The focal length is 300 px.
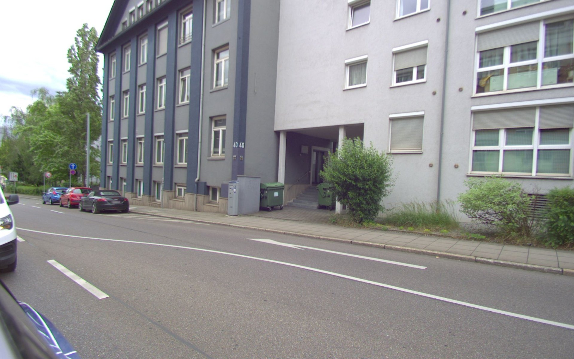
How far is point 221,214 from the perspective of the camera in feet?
50.9

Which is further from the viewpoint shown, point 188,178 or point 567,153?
point 188,178

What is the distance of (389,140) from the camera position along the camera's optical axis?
12.7 meters

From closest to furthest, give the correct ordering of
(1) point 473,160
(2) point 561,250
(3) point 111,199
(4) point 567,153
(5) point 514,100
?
(2) point 561,250
(4) point 567,153
(5) point 514,100
(1) point 473,160
(3) point 111,199

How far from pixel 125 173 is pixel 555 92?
2624cm

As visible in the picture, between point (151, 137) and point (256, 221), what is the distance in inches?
505

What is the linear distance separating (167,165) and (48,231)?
33.6 ft

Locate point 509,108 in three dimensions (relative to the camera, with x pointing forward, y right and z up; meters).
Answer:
(10.06, 7.64, 2.30)

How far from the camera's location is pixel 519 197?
7.81 m

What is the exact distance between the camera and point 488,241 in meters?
8.03

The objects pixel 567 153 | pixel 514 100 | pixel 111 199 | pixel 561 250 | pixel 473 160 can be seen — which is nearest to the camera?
pixel 561 250

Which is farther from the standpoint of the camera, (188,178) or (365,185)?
(188,178)

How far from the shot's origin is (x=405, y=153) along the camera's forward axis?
12.2 m

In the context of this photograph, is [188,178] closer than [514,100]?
No

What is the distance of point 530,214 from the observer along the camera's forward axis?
26.0 feet

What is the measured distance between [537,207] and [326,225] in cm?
615

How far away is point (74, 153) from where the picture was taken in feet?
116

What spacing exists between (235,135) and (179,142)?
20.2ft

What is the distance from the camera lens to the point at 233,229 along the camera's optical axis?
36.5ft

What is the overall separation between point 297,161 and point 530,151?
11544 millimetres

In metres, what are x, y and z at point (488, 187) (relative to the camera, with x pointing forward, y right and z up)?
(8.32, 5.74, -0.25)

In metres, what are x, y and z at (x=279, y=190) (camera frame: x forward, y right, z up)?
(15.66, -0.18, -0.59)

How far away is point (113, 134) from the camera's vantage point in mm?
26308
